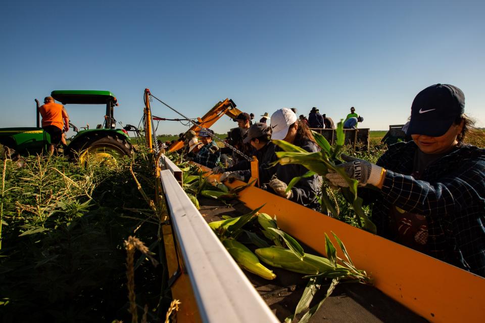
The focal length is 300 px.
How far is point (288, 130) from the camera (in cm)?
182.9
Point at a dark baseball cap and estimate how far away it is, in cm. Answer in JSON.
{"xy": [436, 110], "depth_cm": 98.4}
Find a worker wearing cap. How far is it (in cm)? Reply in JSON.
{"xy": [289, 171], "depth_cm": 188.2}
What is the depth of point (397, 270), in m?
0.847
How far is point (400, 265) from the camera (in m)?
0.844
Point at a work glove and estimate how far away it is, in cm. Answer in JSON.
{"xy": [356, 172], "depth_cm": 91.2}
